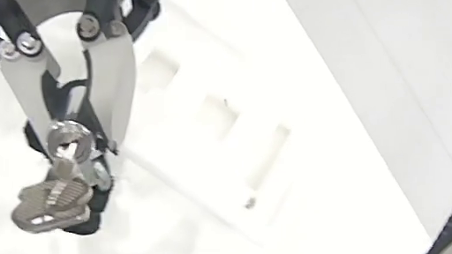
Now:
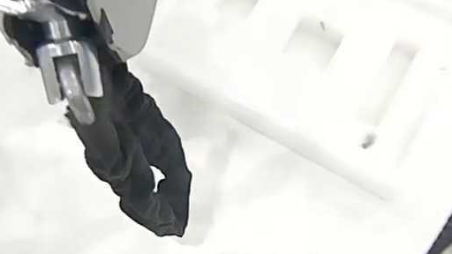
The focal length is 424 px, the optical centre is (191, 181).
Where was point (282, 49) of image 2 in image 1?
[191, 118]
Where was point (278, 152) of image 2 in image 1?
[179, 200]
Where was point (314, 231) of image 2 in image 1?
out of view
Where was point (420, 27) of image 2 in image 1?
[296, 112]
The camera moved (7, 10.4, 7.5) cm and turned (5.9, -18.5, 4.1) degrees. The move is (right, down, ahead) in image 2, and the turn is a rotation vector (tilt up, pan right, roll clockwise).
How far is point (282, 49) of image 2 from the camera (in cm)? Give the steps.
In image 1: (191, 118)
Lens distortion: small
Without the rotation = (191, 118) rotated by (-5.9, 18.5, -4.1) degrees = (329, 155)
Shift in y = 155 - 49 = 106 px
Pixels from centre = 155 - 181 = -26 px
Depth = (focal length × move down - pixels from centre × move ahead) / shift = (424 × 10.4 - (-26) × 7.5) / 106 = (4409.6 - (-195)) / 106 = 4604.6 / 106 = 43.4 cm
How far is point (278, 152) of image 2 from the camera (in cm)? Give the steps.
In image 1: (179, 200)
Lens distortion: small
Without the rotation = (179, 200) rotated by (-5.9, 18.5, -4.1) degrees = (323, 242)
Shift in y = 242 - 152 = 90 px
Pixels from centre = 242 - 181 = 61 px
Depth = (focal length × move down - pixels from centre × move ahead) / shift = (424 × 10.4 - 61 × 7.5) / 90 = (4409.6 - 457.5) / 90 = 3952.1 / 90 = 43.9 cm
